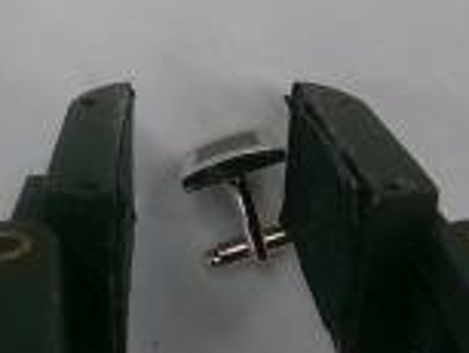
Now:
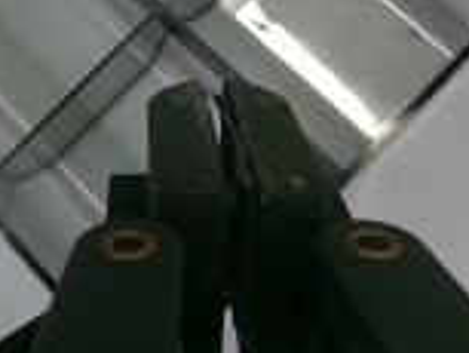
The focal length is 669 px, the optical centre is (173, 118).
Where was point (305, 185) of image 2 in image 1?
on the gripper
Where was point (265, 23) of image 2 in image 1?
out of view
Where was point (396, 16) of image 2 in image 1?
out of view
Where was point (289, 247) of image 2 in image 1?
on the gripper
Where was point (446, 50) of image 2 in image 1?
out of view
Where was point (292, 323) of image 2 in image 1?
on the gripper
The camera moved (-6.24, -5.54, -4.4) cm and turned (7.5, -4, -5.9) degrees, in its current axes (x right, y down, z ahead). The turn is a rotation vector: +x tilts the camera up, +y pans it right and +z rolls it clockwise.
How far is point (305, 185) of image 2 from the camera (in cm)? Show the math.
In image 1: it moves with the camera, so can't triangulate
Depth: about 7.7 cm
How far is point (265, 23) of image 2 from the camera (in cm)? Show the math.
In image 1: out of view, so can't triangulate
Depth: about 18.5 cm
